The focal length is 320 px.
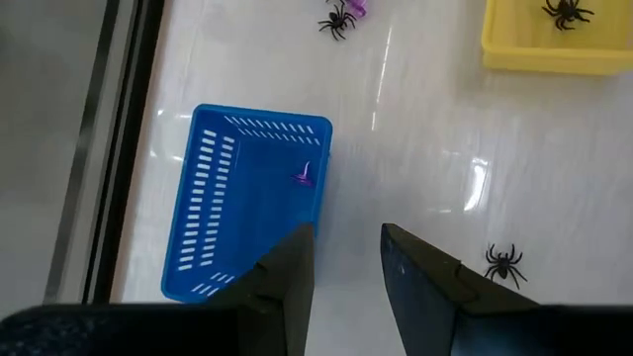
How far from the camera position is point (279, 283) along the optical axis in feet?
0.215

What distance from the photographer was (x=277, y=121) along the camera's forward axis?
9.49 inches

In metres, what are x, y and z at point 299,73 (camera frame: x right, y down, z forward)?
(-0.018, -0.099, 0.294)

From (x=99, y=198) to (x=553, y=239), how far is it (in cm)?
40.8

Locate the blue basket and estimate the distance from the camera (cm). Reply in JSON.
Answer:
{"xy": [242, 198], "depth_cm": 29.5}

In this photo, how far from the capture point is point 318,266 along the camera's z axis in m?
0.277

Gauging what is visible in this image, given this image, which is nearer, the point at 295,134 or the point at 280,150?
the point at 295,134

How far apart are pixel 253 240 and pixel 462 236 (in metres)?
0.177

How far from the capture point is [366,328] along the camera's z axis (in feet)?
0.866

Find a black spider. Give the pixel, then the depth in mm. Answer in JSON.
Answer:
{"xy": [504, 262], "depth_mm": 240}

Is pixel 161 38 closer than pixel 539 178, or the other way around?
pixel 539 178

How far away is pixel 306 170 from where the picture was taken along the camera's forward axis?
280mm

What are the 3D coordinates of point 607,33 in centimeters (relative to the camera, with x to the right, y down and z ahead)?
(21.1, -10.8, 23.2)

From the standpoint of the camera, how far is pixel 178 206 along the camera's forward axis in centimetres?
24.9

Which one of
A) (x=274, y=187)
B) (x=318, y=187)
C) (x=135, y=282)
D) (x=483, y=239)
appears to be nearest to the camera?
(x=318, y=187)

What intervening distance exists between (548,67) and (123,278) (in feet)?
1.377

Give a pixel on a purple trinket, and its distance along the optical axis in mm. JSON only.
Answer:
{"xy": [304, 177], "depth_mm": 280}

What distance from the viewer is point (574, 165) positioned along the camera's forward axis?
0.235 m

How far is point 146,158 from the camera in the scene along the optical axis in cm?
32.9

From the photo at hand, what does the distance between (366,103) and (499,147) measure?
0.112 metres
